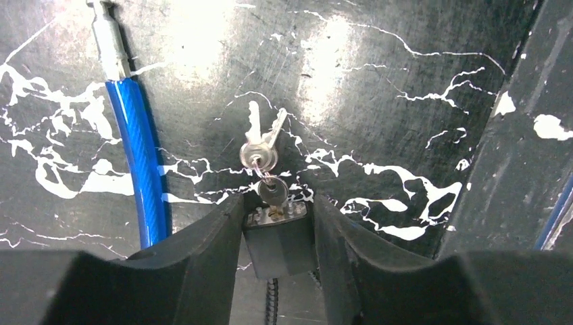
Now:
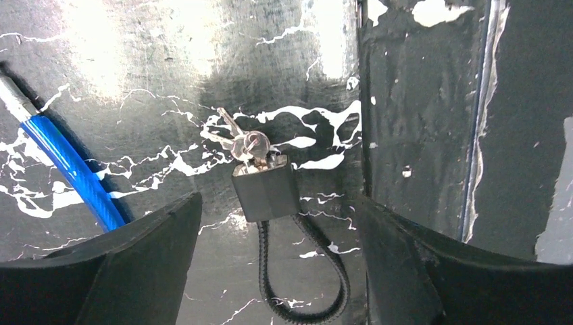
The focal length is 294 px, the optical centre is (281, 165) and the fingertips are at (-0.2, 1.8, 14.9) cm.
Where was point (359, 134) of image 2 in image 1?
[447, 214]
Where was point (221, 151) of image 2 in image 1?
[312, 188]
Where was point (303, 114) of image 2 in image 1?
[407, 178]
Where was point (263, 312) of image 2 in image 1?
out of view
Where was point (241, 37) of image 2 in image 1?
[386, 84]
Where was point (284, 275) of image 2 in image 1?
out of view
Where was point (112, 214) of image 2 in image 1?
[158, 220]
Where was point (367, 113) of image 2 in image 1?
[461, 197]
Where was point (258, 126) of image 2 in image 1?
[361, 176]
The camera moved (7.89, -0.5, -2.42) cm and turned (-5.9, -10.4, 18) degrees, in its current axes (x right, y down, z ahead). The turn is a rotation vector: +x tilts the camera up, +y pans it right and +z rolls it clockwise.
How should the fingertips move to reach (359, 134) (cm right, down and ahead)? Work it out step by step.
Same point in image 1: (447, 214)
Lens distortion: small
Corrected for the turn = (447, 214) rotated by (5.9, 10.4, -18) degrees = (528, 119)
Shift in x = 528 - 359 = 169 px
Pixels from centre = 528 - 281 = 247 px
Depth = (focal length * move right - pixels from centre * move ahead) / shift = (294 * 7.89 - 247 * (-2.42)) / 169 = (2319.66 - (-597.74)) / 169 = 2917.4 / 169 = 17.3 cm
Right of the camera = (x - centre x) * depth / focal length = (359 - 281) * 17.3 / 294 = 4.6 cm
Down from the camera = (y - centre y) * depth / focal length = (134 - 165) * 17.3 / 294 = -1.8 cm
From the fingertips = (right, down, depth) - fingertips = (4.6, -1.8, 17.3) - (-0.2, 1.8, 14.9) = (4.8, -3.6, 2.4) cm
Would the fingertips close on that exact spot? no
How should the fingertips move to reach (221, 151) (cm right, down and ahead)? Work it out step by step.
Same point in image 1: (312, 188)
Lens distortion: small
Corrected for the turn = (312, 188) rotated by (5.9, 10.4, -18) degrees = (368, 139)
Shift in x = 368 - 221 = 147 px
Pixels from centre = 368 - 281 = 87 px
Depth = (focal length * move right - pixels from centre * move ahead) / shift = (294 * 7.89 - 87 * (-2.42)) / 147 = (2319.66 - (-210.54)) / 147 = 2530.2 / 147 = 17.2 cm
Right of the camera = (x - centre x) * depth / focal length = (221 - 281) * 17.2 / 294 = -3.5 cm
Down from the camera = (y - centre y) * depth / focal length = (151 - 165) * 17.2 / 294 = -0.8 cm
From the fingertips = (right, down, depth) - fingertips = (-3.5, -0.8, 17.2) - (-0.2, 1.8, 14.9) = (-3.3, -2.6, 2.3) cm
Would the fingertips close on that exact spot? no
